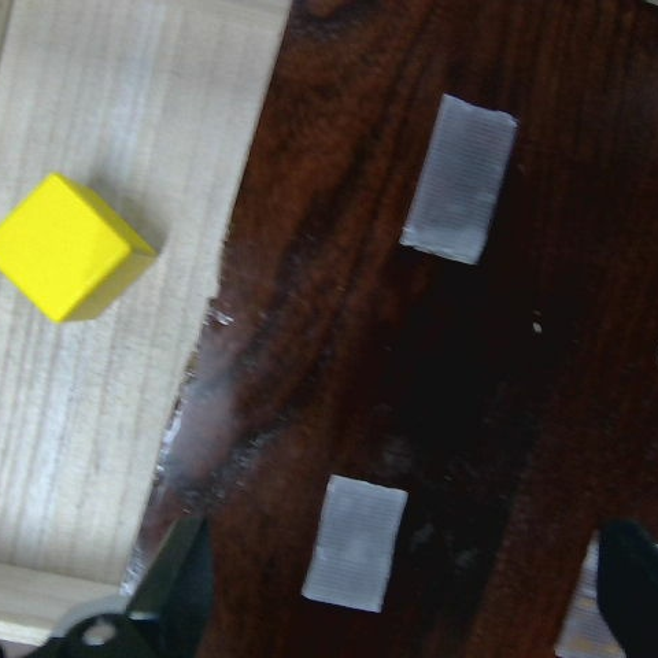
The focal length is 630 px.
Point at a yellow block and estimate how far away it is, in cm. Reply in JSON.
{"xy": [65, 247], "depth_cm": 27.5}
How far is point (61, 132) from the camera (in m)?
0.320
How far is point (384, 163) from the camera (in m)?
0.247
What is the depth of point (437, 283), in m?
0.248
